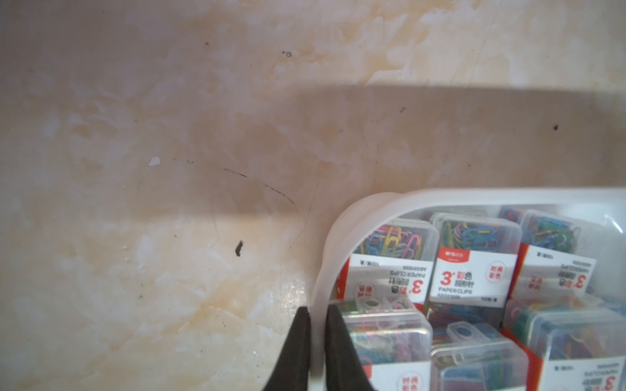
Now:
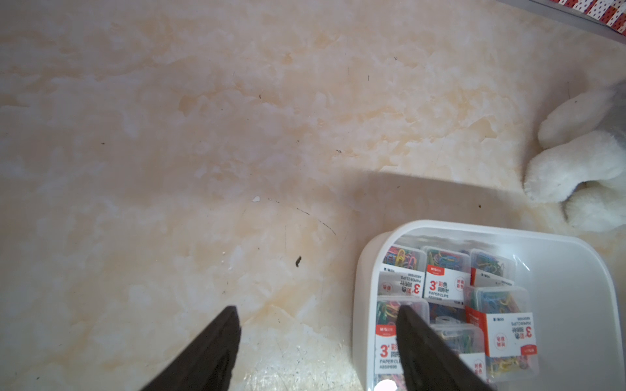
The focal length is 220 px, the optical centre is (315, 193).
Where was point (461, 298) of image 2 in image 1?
[494, 293]
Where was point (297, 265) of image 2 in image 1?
[239, 253]
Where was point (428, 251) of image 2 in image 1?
[445, 223]
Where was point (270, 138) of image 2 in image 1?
[155, 45]
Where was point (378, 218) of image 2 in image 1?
[364, 169]
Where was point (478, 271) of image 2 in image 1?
[533, 249]
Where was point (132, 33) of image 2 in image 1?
out of view
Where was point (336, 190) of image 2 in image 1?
[289, 130]
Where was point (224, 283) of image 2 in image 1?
[138, 286]
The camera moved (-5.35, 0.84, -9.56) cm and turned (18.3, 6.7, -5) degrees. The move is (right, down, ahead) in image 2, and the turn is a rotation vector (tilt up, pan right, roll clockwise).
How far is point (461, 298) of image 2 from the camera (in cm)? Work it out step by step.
In image 1: (494, 293)
Lens distortion: small, but non-square pixels can throw off triangulation
Estimated depth ≈ 21.5 cm
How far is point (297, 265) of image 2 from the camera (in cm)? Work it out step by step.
In image 1: (239, 253)
Lens distortion: small
Without the rotation = (239, 253) rotated by (-18.3, -6.7, 5) degrees = (184, 335)
Shift in x = 184 − 297 = -113 px
Pixels from centre = 184 − 315 = -131 px
Depth = (focal length × move right − pixels from centre × move ahead) ÷ shift = (220 × (-5.35) − (-131) × (-9.56)) ÷ (-113) = (-1177 − 1252.36) ÷ (-113) = -2429.36 ÷ (-113) = 21.5 cm
